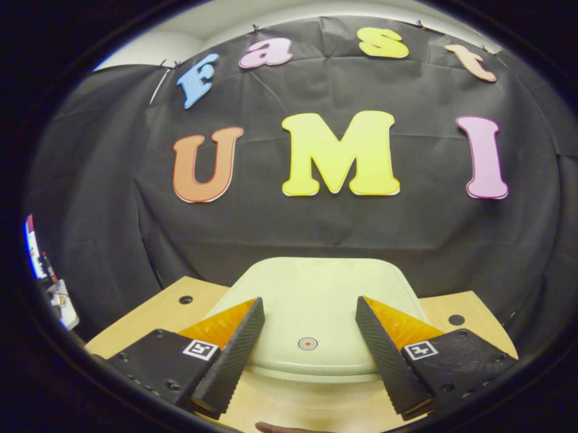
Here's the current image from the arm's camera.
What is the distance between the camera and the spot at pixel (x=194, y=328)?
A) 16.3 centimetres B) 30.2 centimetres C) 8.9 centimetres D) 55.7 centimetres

C) 8.9 centimetres

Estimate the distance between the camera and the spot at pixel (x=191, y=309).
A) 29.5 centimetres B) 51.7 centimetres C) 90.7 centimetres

B) 51.7 centimetres

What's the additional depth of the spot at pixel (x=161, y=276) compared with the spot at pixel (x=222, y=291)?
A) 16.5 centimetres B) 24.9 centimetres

A) 16.5 centimetres

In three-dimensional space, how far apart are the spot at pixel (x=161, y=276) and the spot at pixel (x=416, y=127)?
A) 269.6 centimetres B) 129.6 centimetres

B) 129.6 centimetres

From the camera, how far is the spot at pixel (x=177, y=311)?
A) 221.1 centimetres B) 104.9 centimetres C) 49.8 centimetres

C) 49.8 centimetres

